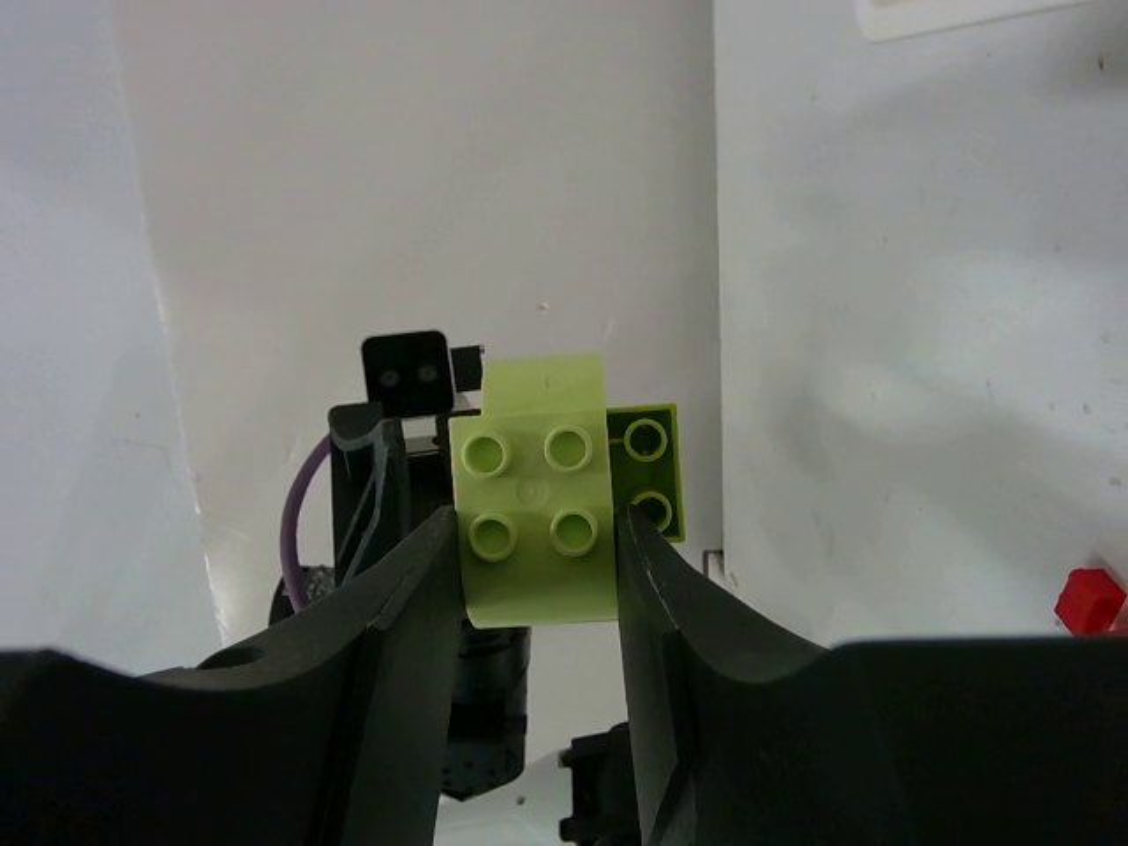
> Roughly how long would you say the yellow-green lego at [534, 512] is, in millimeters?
Best guess, 58 mm.
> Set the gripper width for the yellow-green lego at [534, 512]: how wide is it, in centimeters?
About 3.2 cm, judging by the image.
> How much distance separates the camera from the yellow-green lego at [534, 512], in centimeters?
Around 14.0 cm.
